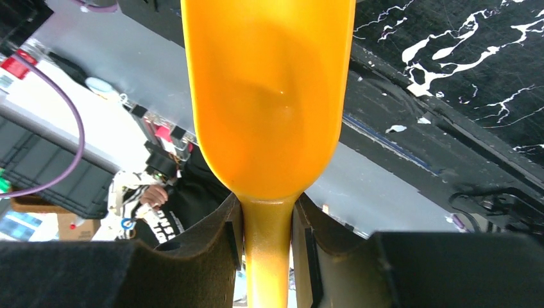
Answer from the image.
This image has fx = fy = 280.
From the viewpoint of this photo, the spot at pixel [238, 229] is 114 millimetres away.
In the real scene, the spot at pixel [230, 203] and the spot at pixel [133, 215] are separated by 932 millimetres, point to point.
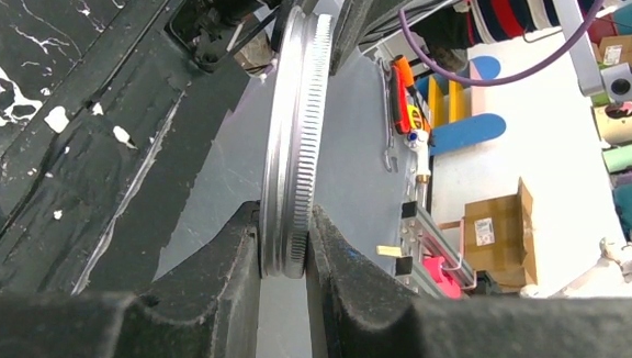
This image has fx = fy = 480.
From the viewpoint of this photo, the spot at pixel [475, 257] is 2339 millimetres away.
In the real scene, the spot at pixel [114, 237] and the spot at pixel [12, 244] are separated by 76 millimetres, point to point.
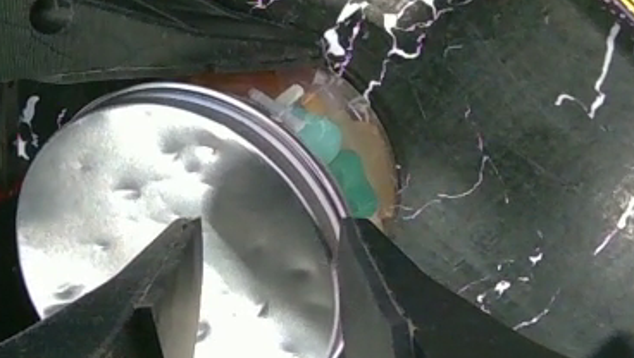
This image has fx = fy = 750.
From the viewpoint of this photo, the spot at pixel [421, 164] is 213 millimetres away.
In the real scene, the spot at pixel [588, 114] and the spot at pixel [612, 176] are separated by 18 millimetres, point to point.
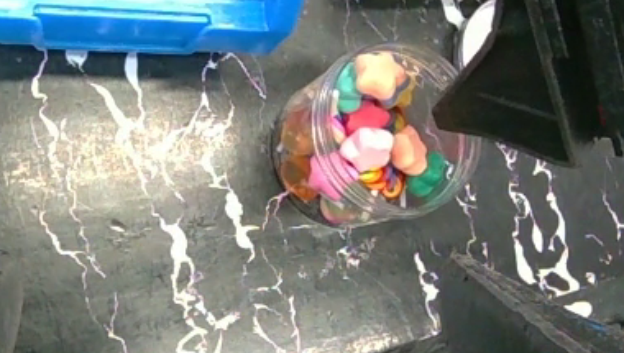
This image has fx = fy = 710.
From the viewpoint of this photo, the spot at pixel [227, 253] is 350 millimetres away.
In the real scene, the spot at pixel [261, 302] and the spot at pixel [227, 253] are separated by 30 millimetres, point to point.
